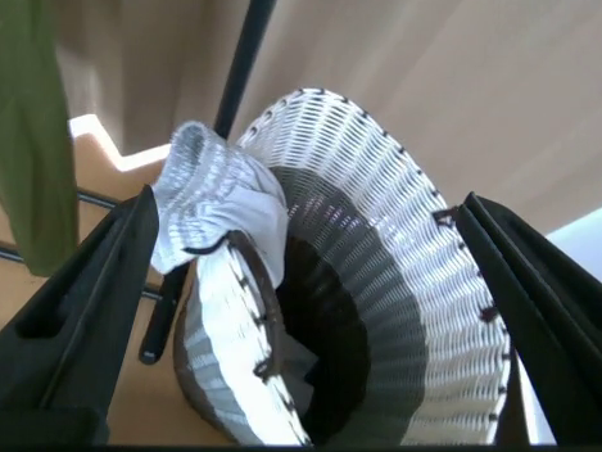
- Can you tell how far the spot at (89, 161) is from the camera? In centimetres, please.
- 81.6 cm
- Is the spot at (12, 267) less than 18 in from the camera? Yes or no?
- no
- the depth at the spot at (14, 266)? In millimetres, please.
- 688 mm
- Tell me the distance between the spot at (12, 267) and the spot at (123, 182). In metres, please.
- 0.255 m
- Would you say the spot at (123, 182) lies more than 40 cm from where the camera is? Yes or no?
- yes
